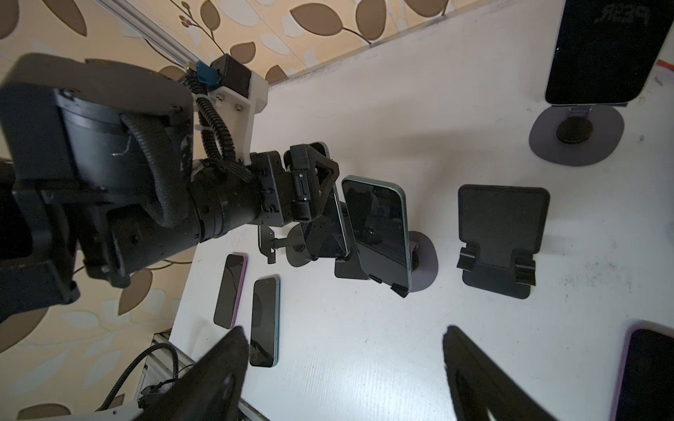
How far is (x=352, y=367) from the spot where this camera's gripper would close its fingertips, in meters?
0.315

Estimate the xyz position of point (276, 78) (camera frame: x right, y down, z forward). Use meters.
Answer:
(-0.211, -0.361, 0.721)

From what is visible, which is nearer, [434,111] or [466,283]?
[466,283]

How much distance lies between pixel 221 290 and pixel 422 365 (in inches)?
18.23

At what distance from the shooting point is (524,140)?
0.318 meters

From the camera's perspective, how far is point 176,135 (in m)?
0.129

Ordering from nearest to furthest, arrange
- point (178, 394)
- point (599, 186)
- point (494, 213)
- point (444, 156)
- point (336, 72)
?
point (178, 394) < point (494, 213) < point (599, 186) < point (444, 156) < point (336, 72)

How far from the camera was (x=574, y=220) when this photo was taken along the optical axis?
269 millimetres

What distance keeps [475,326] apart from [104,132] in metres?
0.368

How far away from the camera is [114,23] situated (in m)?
0.579

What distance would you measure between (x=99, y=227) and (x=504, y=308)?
374 millimetres

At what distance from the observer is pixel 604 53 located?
0.212m

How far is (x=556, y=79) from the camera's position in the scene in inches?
9.51

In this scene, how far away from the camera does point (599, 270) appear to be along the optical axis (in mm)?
247

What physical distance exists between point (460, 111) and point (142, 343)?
0.919 meters

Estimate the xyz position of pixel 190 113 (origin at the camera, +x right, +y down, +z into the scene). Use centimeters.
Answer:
(-8.7, -4.8, 13.3)

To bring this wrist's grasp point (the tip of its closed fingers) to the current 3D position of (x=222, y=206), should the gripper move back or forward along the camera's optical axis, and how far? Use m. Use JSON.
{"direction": "forward", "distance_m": 0.096}

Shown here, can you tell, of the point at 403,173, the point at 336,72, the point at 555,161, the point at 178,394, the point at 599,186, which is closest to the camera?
the point at 178,394

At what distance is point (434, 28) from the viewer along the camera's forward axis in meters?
0.450

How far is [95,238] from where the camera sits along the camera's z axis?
0.141 m

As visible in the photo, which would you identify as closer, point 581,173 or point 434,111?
point 581,173

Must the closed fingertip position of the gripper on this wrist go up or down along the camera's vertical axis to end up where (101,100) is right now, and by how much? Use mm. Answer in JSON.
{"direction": "up", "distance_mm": 93}

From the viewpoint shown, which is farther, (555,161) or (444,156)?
(444,156)

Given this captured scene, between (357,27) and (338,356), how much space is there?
61.4 centimetres

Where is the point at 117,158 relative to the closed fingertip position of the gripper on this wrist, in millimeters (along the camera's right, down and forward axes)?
(-114, -72, 24)

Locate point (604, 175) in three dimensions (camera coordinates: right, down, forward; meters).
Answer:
(0.291, -0.029, 0.265)

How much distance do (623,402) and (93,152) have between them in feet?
1.416
